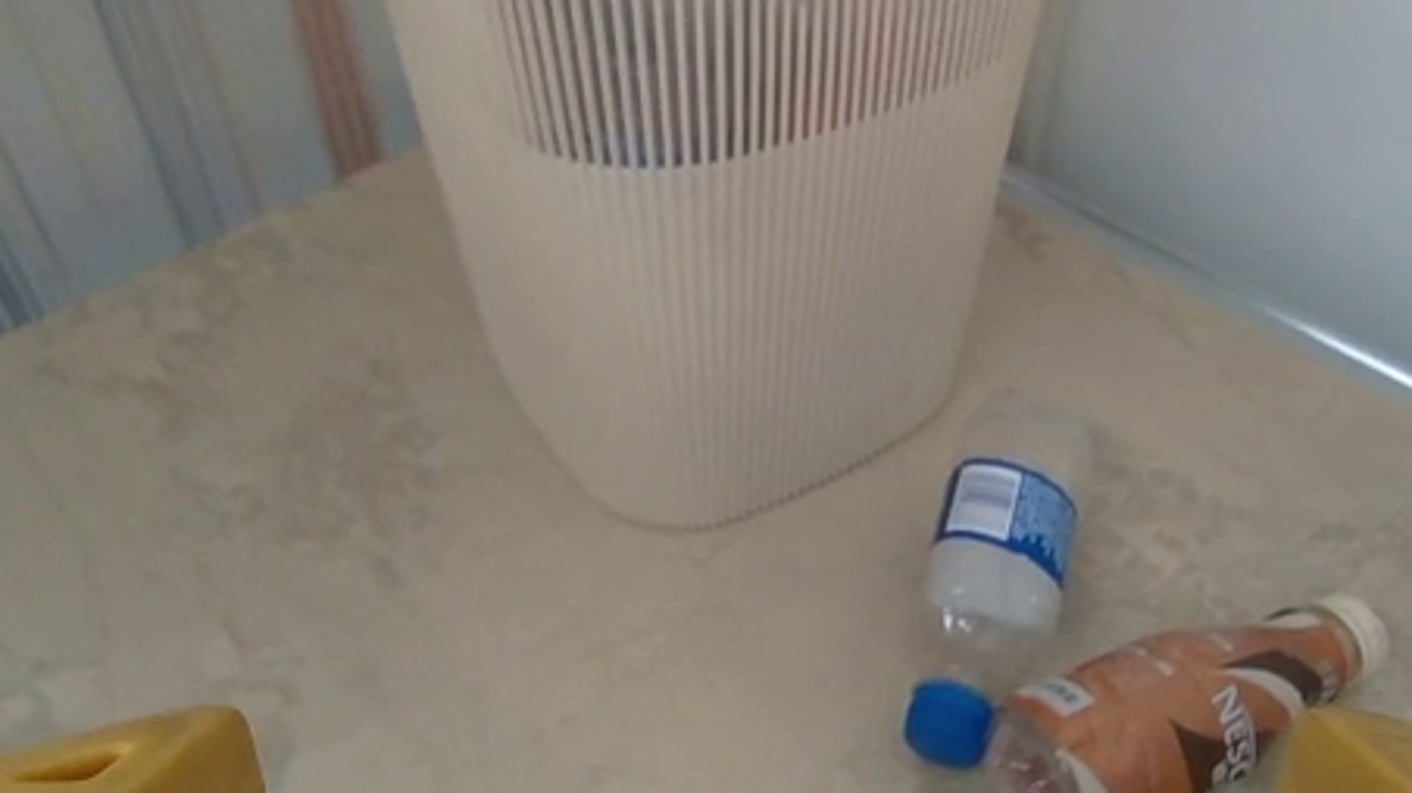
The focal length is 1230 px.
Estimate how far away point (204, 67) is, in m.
0.721
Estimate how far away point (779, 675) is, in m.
0.484
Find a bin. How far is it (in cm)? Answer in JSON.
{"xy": [720, 82], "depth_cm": 39.5}
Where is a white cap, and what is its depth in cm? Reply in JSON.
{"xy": [1372, 641], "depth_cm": 46.2}
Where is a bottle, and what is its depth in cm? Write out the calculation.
Location: (1004, 541)
Endpoints: (927, 567), (1059, 595)
Apparent span = √((1059 − 927)² + (595 − 567)²) = 135 px
Real span ≈ 5.1 cm
Depth = focal length × real span ÷ apparent span = 1230 × 5.1 ÷ 135 = 46.5 cm
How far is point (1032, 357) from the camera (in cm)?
62.1
